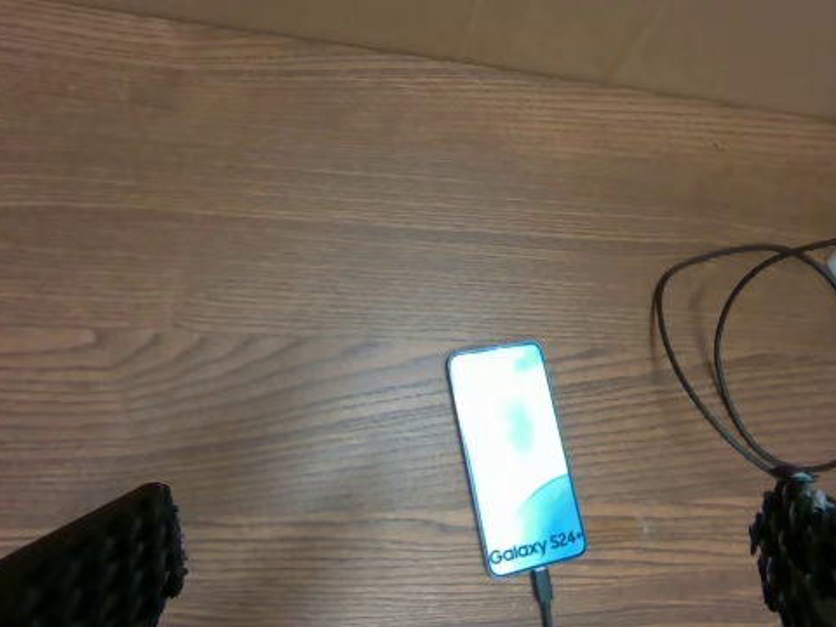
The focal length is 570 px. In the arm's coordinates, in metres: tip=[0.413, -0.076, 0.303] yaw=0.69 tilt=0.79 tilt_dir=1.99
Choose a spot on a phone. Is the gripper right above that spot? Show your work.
Phone: pixel (523, 485)
Spot straight below the gripper: (331, 493)
Gap right in the picture ≈ 0.133 m
Gap up in the picture ≈ 0.006 m
Picture right, in the arm's axes = (cos(yaw), sin(yaw)) = (cos(0.69), sin(0.69)) = (0.771, 0.637)
Picture up, in the arm's axes = (-sin(yaw), cos(yaw)) = (-0.637, 0.771)
Move = gap right × picture right + gap up × picture up = 0.133 × (0.771, 0.637) + 0.006 × (-0.637, 0.771) = (0.099, 0.089) m
Goal = tip + move = (0.413, -0.076) + (0.099, 0.089) = (0.512, 0.013) m
Distance to move = √(0.099² + 0.089²) = 0.133 m
Lined up (within 0.02 m)? 0.133 ≥ 0.02, so no
